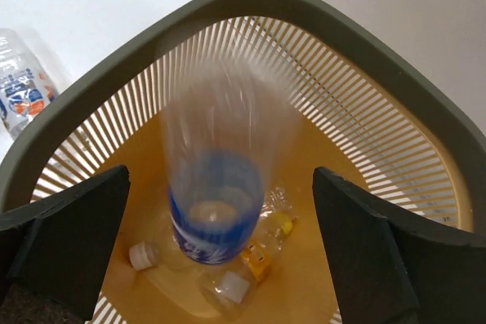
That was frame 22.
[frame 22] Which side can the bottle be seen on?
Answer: left
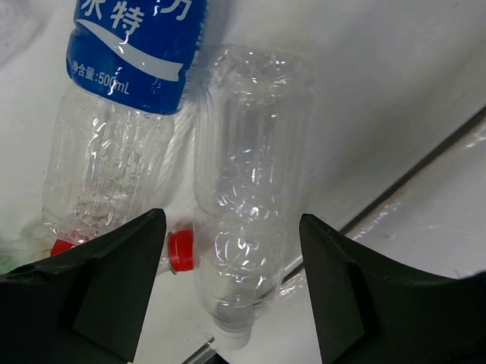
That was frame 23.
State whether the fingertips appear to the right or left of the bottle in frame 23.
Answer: right
